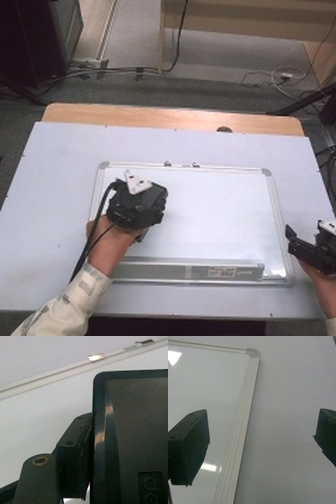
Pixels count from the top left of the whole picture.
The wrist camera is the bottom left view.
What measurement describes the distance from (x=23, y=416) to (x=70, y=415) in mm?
46

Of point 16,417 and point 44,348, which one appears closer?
point 16,417

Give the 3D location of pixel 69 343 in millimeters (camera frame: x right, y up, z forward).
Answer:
(-18, 107, 272)

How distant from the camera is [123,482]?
7.0 centimetres

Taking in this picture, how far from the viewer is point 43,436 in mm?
189

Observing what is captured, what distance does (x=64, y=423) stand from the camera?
0.195m

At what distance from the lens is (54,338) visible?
0.282 metres

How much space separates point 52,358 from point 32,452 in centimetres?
13.4

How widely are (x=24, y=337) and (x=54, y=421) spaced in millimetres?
158

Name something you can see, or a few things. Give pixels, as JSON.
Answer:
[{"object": "black eraser", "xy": [143, 450]}]

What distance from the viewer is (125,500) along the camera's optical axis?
6.7 centimetres

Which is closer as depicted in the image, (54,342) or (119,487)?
(119,487)

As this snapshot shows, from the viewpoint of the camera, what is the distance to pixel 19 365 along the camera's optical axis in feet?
0.835

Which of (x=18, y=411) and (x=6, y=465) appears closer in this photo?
(x=6, y=465)

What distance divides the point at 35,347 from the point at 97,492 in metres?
0.247

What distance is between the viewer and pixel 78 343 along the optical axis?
271 mm

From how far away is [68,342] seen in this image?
0.274 meters

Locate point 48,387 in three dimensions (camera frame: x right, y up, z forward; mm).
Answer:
(-39, 36, 223)
